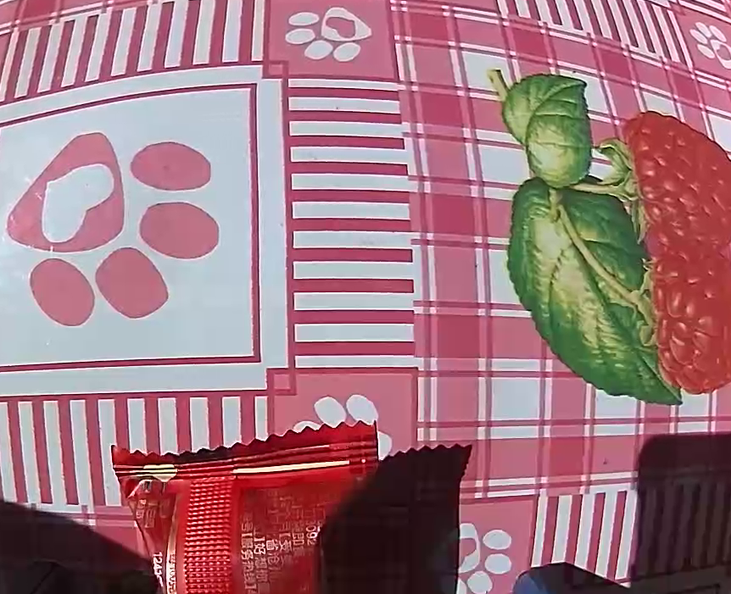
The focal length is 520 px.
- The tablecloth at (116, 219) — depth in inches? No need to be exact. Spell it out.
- four inches
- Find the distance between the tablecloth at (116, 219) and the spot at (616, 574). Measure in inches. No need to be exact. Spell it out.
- six inches
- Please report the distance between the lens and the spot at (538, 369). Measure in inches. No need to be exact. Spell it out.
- five inches
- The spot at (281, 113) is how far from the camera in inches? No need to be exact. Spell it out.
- five inches
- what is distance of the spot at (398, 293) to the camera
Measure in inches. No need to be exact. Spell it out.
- five inches
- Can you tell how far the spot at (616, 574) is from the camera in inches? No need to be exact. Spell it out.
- four inches
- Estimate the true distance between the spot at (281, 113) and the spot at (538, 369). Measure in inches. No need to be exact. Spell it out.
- three inches
